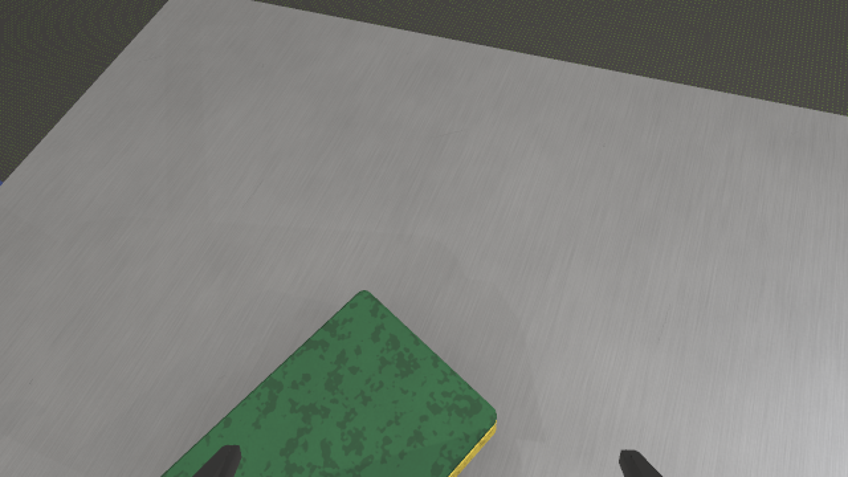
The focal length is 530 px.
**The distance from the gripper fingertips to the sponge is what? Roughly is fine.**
0.04 m

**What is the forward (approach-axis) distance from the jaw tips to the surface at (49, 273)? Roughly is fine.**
0.10 m

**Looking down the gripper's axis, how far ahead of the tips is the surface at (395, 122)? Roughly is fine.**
0.15 m

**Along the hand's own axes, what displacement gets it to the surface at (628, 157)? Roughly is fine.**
right by 0.09 m, up by 0.04 m and forward by 0.12 m

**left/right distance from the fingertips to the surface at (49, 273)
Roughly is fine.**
left by 0.17 m

